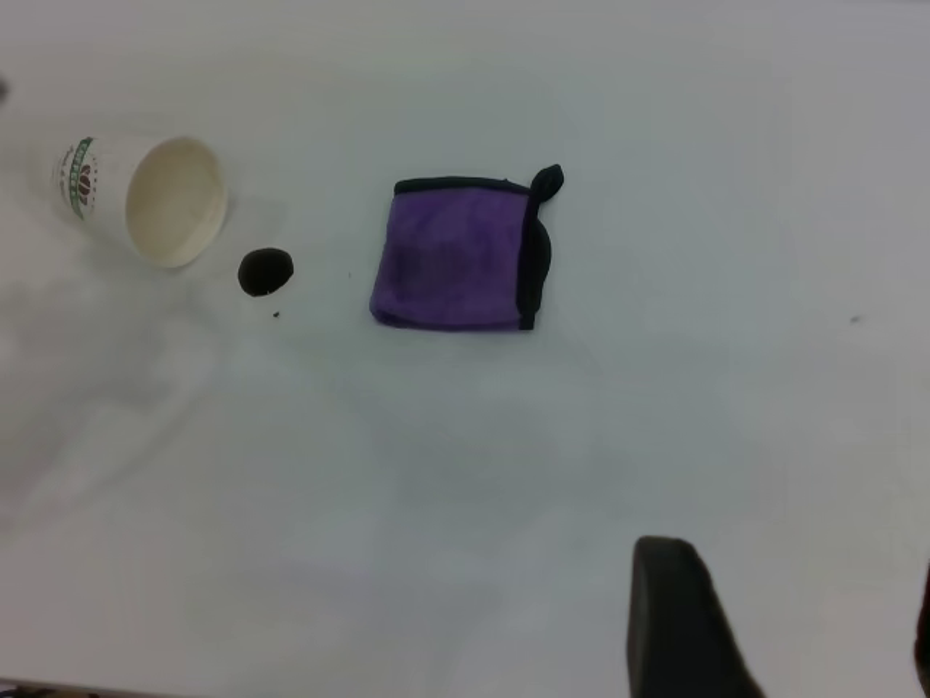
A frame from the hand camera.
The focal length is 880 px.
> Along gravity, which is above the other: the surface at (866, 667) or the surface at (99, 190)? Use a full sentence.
Of the surface at (866, 667) and the surface at (99, 190), the surface at (99, 190) is higher.
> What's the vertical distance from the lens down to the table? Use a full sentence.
The camera is 18.7 in above the table.
